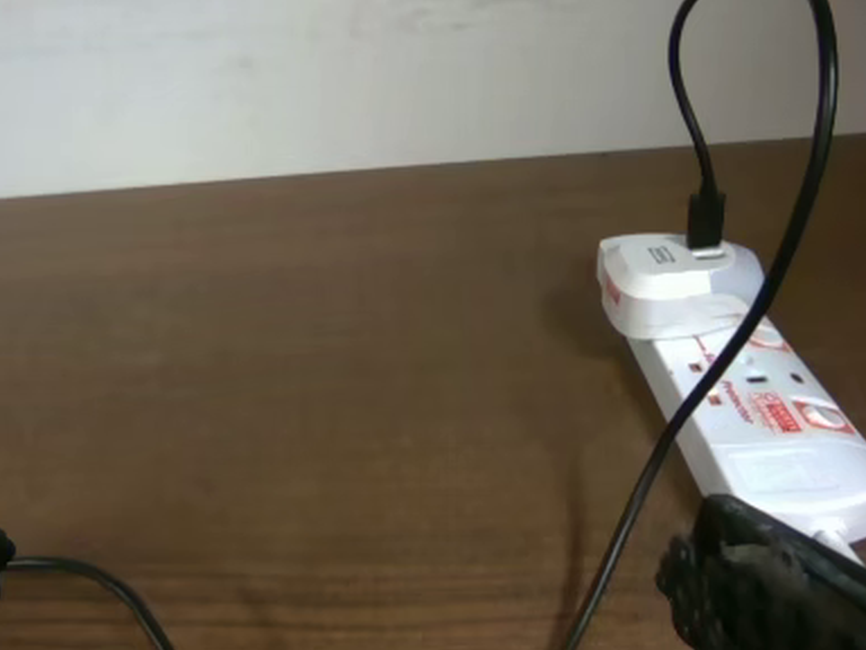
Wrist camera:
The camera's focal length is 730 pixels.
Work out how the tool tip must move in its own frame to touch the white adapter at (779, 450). 6.6 inches to the right, 4.5 inches down, 6.1 inches forward
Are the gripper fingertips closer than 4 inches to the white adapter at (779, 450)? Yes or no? no
